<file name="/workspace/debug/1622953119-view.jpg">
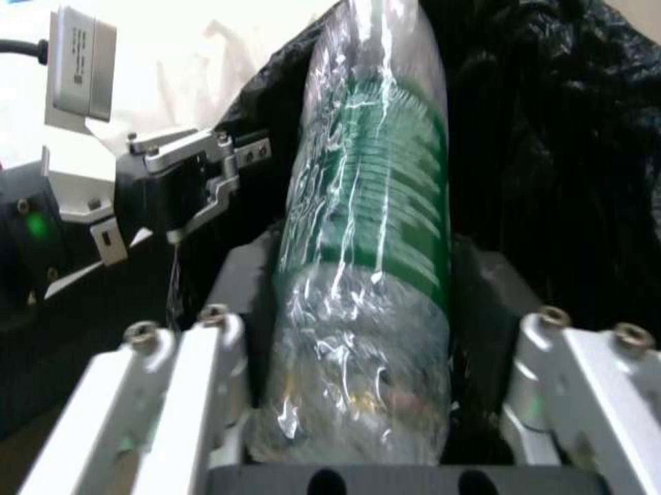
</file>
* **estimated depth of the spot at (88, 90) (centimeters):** 19.8
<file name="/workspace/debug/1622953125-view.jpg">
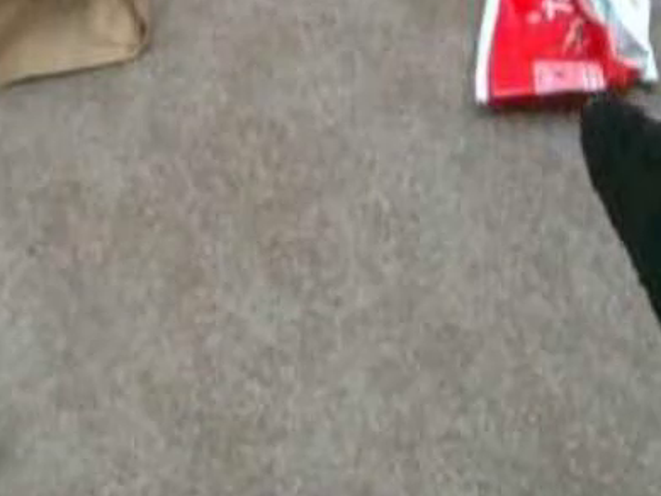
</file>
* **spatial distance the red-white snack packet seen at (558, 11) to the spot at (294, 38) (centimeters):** 17.1
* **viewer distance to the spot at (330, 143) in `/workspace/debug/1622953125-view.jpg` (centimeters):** 51.4
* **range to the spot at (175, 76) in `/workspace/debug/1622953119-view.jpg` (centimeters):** 43.5
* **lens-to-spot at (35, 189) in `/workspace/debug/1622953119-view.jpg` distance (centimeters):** 17.7
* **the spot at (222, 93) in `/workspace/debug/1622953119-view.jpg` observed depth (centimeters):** 47.1
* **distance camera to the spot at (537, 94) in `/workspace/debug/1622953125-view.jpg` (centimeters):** 51.3
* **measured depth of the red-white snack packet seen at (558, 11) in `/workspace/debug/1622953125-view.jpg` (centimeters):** 56.8
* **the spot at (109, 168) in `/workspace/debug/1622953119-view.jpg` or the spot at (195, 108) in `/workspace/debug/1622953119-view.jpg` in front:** spot at (109, 168) in `/workspace/debug/1622953119-view.jpg`
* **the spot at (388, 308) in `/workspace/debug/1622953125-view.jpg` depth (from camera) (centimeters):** 44.1
